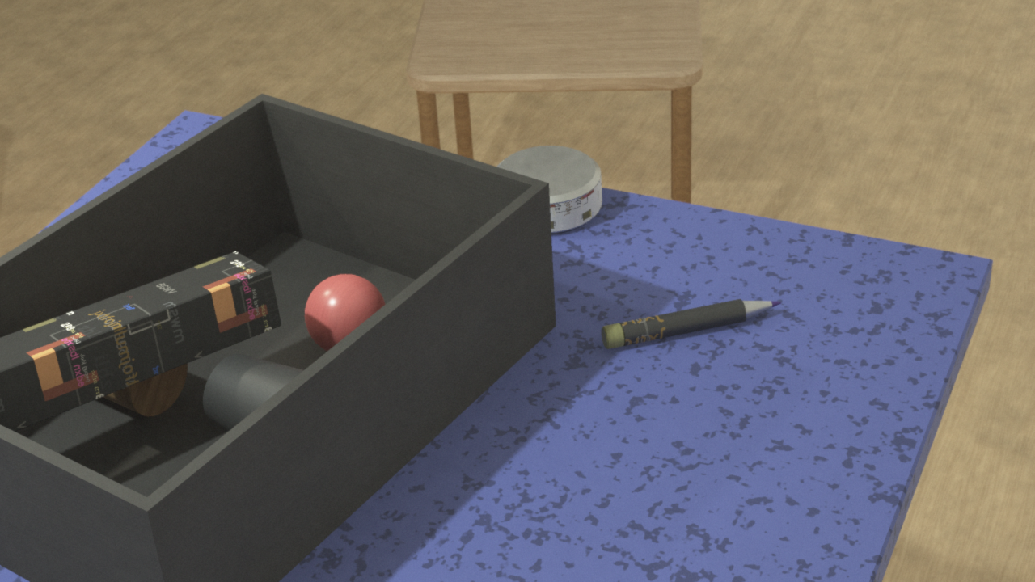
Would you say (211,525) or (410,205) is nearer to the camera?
(211,525)

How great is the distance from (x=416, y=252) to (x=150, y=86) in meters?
2.367

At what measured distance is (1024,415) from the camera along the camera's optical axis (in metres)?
2.457

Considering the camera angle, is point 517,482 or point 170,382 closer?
point 517,482

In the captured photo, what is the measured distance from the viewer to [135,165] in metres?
1.415

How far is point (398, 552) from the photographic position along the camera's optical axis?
1013 millimetres

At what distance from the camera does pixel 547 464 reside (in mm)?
1072

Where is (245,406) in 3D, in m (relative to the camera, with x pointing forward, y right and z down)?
(1.051, -0.172, 0.073)

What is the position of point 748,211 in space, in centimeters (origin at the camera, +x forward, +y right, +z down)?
(295.0, 40.9, -14.1)

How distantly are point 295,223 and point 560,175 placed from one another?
21.0 cm

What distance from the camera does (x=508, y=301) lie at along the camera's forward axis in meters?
1.127

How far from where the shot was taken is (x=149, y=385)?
1112 mm

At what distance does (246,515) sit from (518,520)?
0.576ft

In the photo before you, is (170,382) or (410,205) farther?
(410,205)

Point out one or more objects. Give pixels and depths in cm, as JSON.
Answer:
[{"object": "marker", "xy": [682, 322], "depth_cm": 116.8}]

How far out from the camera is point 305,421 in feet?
3.187

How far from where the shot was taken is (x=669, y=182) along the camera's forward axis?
304.4 cm

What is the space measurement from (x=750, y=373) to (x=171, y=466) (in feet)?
1.287
